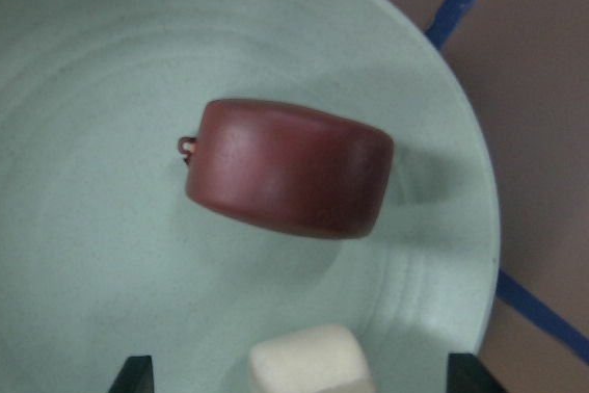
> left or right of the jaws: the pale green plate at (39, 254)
Left.
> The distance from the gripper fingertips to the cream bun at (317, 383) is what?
2.2 centimeters.
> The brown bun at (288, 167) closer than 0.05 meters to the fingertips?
No.
